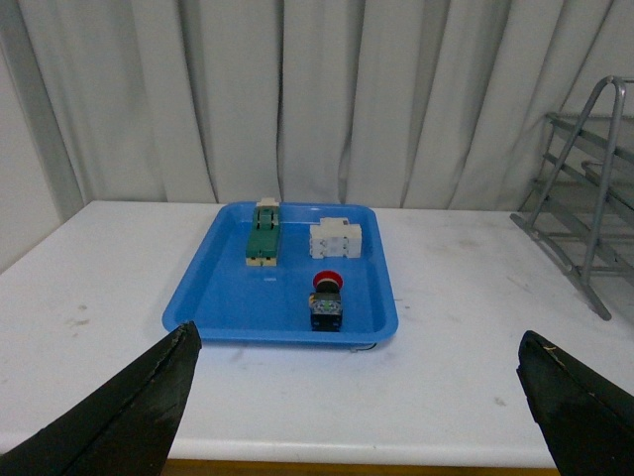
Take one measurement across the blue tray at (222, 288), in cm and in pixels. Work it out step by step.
Physical size: about 25.7 cm
Edges: (188, 268), (389, 278)
Size in the image = sqrt((389 - 188)^2 + (278 - 268)^2) = 201 px
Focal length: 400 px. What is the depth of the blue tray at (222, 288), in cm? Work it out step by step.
Depth = focal length * physical size / size in the image = 400 * 25.7 / 201 = 51.1 cm
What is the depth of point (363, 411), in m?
0.372
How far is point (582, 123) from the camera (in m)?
0.538
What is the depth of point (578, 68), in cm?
58.3
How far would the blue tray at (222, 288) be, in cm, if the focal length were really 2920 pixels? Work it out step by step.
Depth = focal length * physical size / size in the image = 2920 * 25.7 / 201 = 373.4 cm
